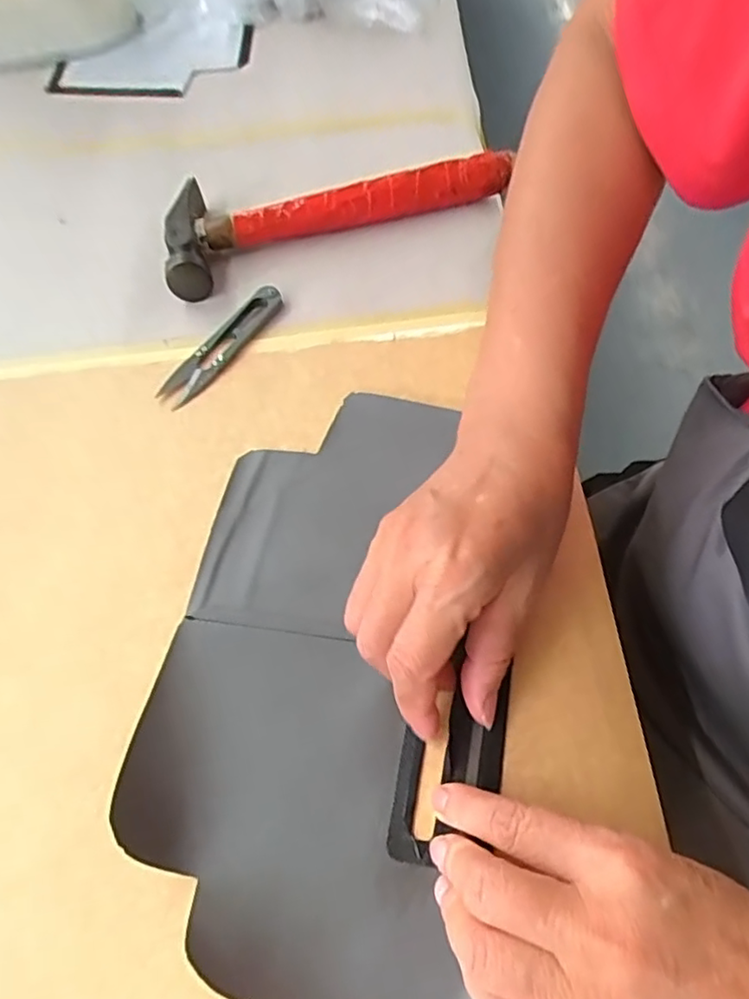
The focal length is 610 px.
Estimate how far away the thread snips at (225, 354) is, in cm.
38.5
